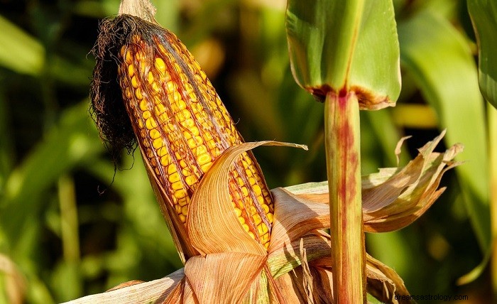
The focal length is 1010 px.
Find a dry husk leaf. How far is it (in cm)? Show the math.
Position in the image: (394, 189)
Opposite edges: (316, 212), (459, 163)
Span in the image = sqrt((459 - 316)^2 + (212 - 163)^2) = 151 px
Physical span ≈ 8.6 cm
Distance = focal length * physical span / span in the image = 1010 * 8.6 / 151 = 57.5 cm
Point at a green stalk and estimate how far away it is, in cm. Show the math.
Position in the image: (344, 196)
Opposite edges: (341, 91), (350, 301)
Span in the image = sqrt((350 - 341)^2 + (301 - 91)^2) = 210 px
Physical span ≈ 10.3 cm
Distance = focal length * physical span / span in the image = 1010 * 10.3 / 210 = 49.5 cm
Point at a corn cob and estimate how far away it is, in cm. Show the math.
Position in the image: (186, 128)
Opposite edges: (130, 39), (265, 246)
Span in the image = sqrt((265 - 130)^2 + (246 - 39)^2) = 247 px
Physical span ≈ 13.4 cm
Distance = focal length * physical span / span in the image = 1010 * 13.4 / 247 = 54.8 cm
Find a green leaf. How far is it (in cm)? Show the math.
Position in the image: (451, 102)
Opposite edges: (422, 11), (488, 247)
Span in the image = sqrt((488 - 422)^2 + (247 - 11)^2) = 245 px
Physical span ≈ 19.7 cm
Distance = focal length * physical span / span in the image = 1010 * 19.7 / 245 = 81.2 cm
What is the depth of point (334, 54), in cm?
48.2
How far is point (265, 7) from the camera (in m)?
1.10
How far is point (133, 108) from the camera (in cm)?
54.8
